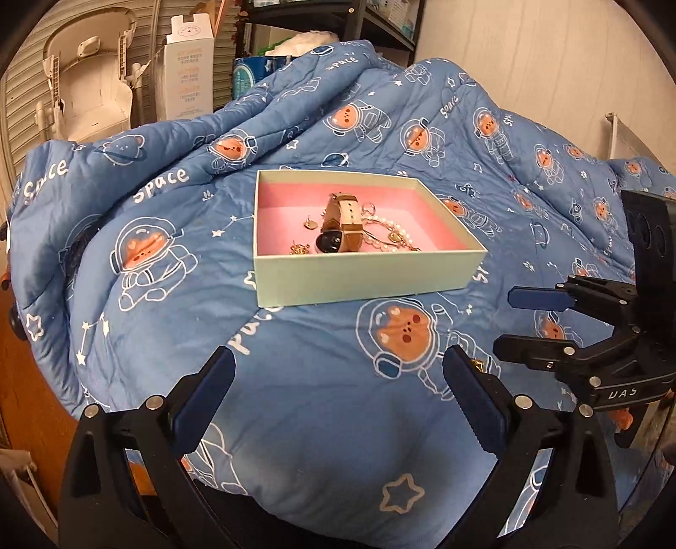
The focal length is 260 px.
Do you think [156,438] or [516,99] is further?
[516,99]

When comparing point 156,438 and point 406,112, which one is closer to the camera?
point 156,438

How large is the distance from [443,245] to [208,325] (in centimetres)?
24.5

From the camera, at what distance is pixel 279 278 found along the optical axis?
0.561ft

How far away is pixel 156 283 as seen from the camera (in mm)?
172

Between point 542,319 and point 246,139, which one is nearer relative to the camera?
point 542,319

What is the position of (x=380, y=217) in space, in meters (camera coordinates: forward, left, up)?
(0.313, -0.053, 0.068)

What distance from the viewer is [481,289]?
0.801 ft

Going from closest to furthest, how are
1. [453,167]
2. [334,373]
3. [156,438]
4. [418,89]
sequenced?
[156,438] → [334,373] → [418,89] → [453,167]

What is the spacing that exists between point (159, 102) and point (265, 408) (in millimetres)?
697

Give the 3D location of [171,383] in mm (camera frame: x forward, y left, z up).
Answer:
(129, 105, -70)

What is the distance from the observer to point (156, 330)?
148 millimetres

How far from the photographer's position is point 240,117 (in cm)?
34.6

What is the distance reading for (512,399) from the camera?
0.06 meters

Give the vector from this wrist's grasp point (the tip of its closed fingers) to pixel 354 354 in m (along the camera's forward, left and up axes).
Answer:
(0.041, -0.012, -0.021)

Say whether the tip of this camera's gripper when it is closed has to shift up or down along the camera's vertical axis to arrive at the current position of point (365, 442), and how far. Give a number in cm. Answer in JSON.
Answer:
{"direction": "down", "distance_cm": 6.3}

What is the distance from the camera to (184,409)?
0.06 m

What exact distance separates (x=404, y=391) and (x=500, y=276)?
200mm

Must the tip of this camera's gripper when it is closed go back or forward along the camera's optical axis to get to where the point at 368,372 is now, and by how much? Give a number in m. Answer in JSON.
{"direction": "forward", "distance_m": 0.032}

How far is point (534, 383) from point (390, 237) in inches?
8.43

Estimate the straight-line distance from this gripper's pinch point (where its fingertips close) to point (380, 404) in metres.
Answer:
0.06

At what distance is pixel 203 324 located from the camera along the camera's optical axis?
0.528 feet

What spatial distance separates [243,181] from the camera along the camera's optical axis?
32.1 cm

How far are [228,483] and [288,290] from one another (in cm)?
13.9

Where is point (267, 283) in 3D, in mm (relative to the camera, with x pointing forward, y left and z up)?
(172, 48, -7)

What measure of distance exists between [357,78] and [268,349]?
0.52 m

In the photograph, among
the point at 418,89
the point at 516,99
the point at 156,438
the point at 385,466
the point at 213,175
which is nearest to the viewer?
the point at 156,438
